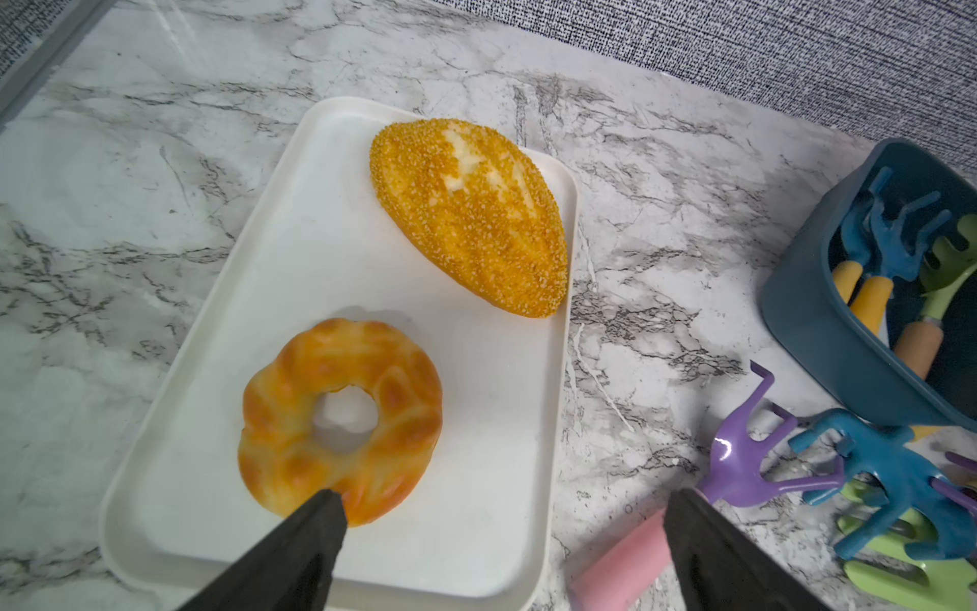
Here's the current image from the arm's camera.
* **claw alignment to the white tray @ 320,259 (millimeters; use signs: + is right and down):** (-120, -13)
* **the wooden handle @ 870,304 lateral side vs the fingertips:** right
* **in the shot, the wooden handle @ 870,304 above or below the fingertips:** above
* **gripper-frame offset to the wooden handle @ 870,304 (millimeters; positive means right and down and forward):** (300, 32, 186)
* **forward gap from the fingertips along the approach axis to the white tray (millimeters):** 157
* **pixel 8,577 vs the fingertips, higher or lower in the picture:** lower
